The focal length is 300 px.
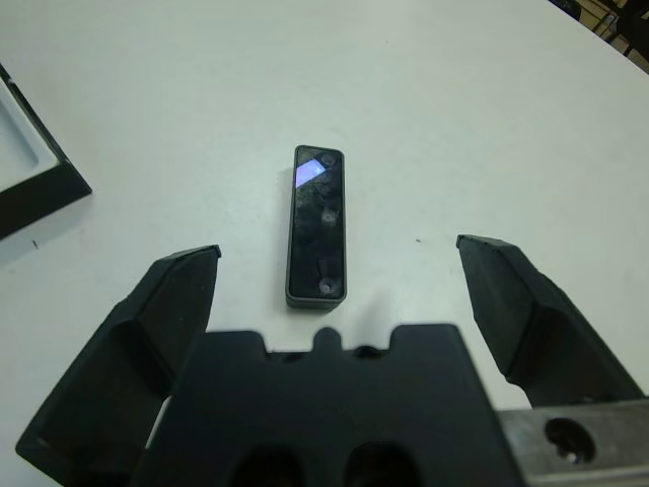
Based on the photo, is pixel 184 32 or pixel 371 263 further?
pixel 184 32

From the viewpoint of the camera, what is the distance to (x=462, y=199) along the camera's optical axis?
0.638 feet

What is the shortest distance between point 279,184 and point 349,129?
2.65 inches

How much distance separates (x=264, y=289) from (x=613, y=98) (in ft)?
1.242

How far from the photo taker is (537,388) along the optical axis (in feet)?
0.252

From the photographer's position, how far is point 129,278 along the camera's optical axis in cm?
13.6

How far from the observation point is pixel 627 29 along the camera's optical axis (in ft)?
4.674

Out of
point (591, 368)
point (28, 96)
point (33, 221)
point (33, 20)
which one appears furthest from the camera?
point (33, 20)

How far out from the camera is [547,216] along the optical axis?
20.2cm

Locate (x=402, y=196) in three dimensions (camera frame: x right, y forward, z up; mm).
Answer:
(41, 186, 40)

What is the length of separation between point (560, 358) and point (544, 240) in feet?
0.493

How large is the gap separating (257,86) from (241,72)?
17 millimetres

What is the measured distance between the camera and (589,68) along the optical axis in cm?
30.3

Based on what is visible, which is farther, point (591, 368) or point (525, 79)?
point (525, 79)

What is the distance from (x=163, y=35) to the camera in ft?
0.687

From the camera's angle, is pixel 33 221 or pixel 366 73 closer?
pixel 33 221

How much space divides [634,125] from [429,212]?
0.849 ft

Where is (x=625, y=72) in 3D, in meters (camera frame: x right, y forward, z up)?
(0.321, 0.318, 0.208)

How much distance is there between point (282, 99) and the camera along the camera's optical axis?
0.203 metres

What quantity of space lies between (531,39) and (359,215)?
0.307 metres

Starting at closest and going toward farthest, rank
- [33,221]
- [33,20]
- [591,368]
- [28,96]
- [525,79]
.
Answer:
[591,368], [33,221], [28,96], [33,20], [525,79]

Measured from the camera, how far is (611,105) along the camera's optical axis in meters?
0.280

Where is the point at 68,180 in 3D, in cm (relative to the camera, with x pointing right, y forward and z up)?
(-12.3, 13.7, 3.7)
